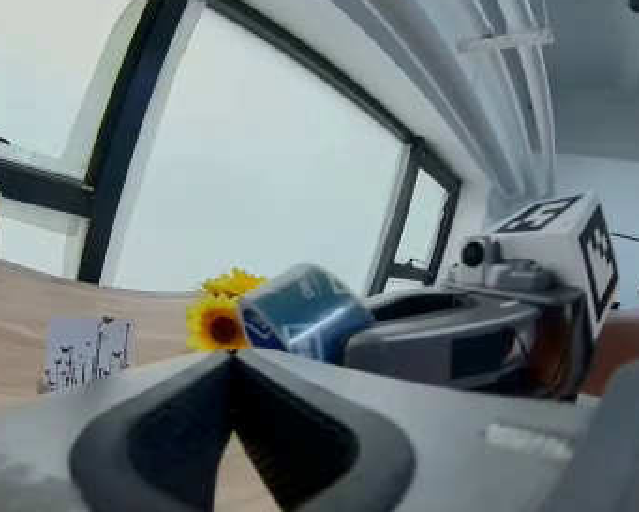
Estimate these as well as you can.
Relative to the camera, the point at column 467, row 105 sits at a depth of 164 cm.
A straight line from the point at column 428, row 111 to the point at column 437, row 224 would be 113 cm long.
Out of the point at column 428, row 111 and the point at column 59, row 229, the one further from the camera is the point at column 428, row 111.
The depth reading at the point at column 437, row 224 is 236 cm.
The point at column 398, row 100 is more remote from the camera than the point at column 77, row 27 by 91 cm.
